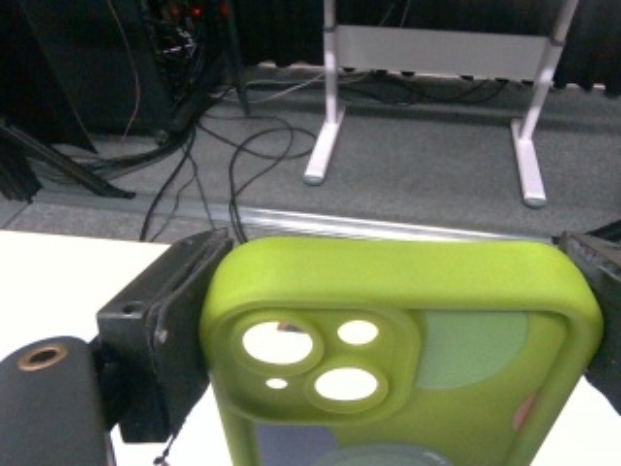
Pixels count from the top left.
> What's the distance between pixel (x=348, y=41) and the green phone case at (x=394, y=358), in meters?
1.567 meters
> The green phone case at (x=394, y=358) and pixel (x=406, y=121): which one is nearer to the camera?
the green phone case at (x=394, y=358)
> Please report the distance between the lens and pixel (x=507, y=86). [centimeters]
190.9 centimeters
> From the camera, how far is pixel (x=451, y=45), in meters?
1.407 meters
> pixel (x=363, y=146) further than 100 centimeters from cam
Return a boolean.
true
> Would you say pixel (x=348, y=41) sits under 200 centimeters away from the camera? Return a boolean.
true
